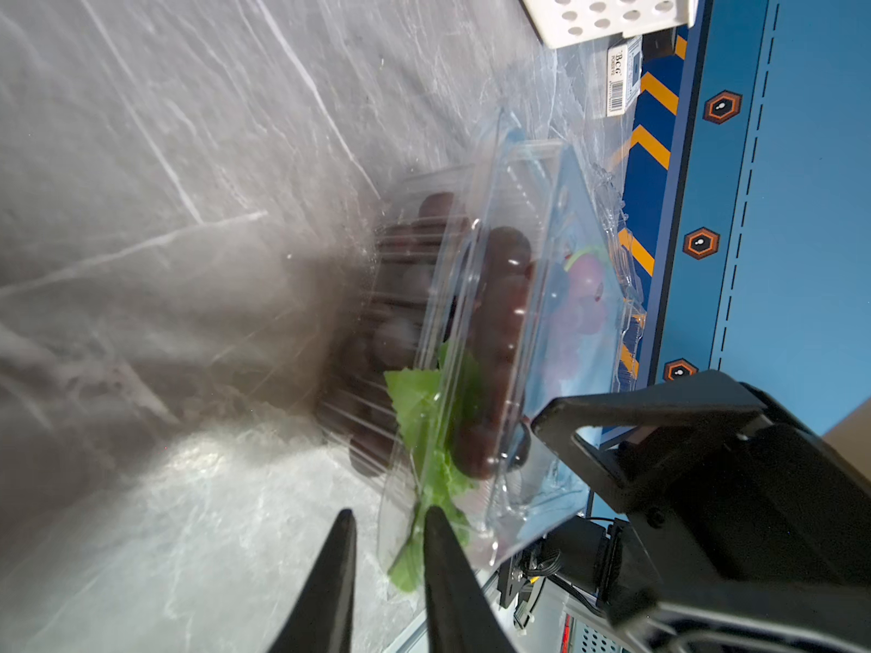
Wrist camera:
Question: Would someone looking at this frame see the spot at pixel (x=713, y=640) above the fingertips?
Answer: Nope.

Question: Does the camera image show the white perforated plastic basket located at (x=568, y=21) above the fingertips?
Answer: Yep.

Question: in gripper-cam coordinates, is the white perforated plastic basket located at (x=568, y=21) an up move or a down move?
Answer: That's a move up.

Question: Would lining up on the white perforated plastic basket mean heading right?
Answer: Yep

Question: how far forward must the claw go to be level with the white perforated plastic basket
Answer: 21.4 cm.

